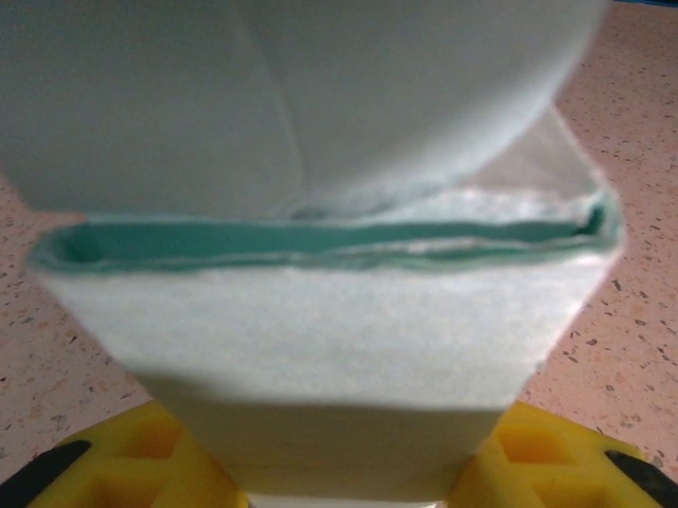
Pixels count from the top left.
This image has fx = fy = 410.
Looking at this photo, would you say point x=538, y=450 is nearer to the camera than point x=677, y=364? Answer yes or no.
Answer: Yes.
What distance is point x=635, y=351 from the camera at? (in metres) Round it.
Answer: 0.14
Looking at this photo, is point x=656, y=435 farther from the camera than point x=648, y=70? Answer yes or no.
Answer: No.
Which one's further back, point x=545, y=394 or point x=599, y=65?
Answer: point x=599, y=65
